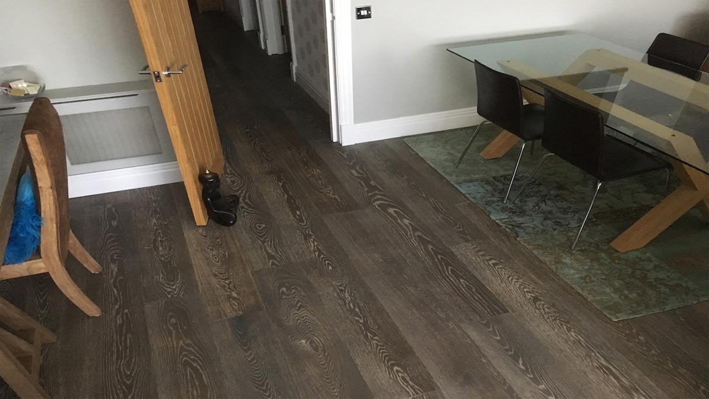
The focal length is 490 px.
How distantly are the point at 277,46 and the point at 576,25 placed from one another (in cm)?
313

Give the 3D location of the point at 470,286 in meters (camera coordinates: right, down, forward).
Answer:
(0.53, 0.40, 2.21)

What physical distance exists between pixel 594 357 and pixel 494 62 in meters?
1.82

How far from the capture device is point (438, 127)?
3623 millimetres

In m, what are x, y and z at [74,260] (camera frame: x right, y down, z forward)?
(-1.42, 0.31, 2.46)

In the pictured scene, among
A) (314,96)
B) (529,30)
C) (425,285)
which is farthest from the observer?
(314,96)

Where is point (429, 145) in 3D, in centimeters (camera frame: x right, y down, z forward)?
(53, -38, 344)

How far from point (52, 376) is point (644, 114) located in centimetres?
273

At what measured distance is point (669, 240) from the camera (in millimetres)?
2445

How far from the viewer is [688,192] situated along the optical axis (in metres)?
2.34

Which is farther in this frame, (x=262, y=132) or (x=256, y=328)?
(x=262, y=132)

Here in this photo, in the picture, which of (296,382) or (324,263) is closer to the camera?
(296,382)

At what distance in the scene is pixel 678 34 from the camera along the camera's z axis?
3.74 m

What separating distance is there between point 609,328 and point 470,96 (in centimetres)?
209

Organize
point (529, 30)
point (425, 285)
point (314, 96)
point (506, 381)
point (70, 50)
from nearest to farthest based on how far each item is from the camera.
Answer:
point (506, 381), point (425, 285), point (70, 50), point (529, 30), point (314, 96)

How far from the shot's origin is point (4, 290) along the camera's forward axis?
229 centimetres

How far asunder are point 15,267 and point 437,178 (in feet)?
7.23

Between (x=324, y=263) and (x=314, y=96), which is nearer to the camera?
(x=324, y=263)

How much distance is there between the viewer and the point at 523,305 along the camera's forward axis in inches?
82.4

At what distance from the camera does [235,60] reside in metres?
5.26

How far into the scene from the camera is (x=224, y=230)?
2.64m

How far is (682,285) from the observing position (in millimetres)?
2170

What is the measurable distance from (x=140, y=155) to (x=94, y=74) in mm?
512
